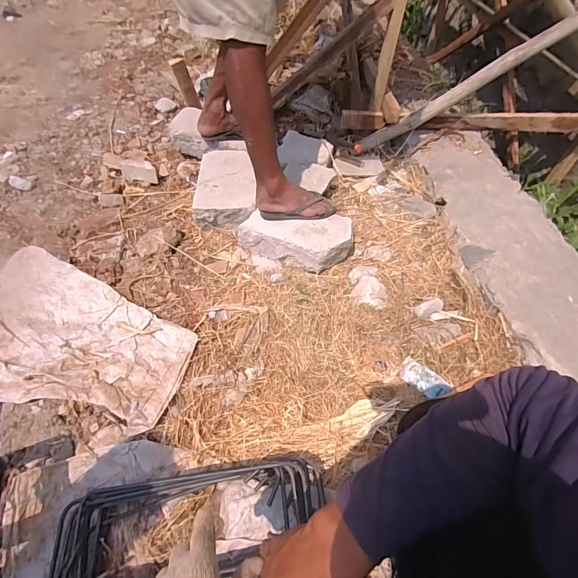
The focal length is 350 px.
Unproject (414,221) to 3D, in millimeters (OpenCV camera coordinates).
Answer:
(438, -235, 1217)

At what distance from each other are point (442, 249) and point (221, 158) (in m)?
0.839

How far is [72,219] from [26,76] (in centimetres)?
154.1

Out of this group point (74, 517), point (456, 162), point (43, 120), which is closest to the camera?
point (74, 517)

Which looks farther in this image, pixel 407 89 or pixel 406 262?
pixel 407 89

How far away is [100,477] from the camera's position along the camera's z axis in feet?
2.322

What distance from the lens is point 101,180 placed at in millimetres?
1374

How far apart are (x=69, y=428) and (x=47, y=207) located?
887mm

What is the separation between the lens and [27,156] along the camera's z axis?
1.512 m

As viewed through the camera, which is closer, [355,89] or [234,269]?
[234,269]

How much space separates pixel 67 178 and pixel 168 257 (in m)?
0.697

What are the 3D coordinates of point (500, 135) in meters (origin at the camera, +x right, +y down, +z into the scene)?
(1.337, -0.968, 2.202)

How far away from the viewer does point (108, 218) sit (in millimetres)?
1193

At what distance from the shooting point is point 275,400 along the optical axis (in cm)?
76.6

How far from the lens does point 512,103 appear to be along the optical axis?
2.258 meters

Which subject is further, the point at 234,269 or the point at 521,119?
the point at 521,119

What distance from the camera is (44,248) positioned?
1.073 metres

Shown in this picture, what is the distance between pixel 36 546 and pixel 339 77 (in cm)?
192.7

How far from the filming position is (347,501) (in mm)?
294

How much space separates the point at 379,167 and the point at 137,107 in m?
1.280

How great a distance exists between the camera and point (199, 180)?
1.203 meters

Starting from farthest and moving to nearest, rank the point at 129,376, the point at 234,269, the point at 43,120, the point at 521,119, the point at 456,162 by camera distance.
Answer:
the point at 43,120 > the point at 521,119 > the point at 456,162 > the point at 234,269 > the point at 129,376

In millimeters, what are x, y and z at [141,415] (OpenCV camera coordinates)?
(-333, 285, 780)
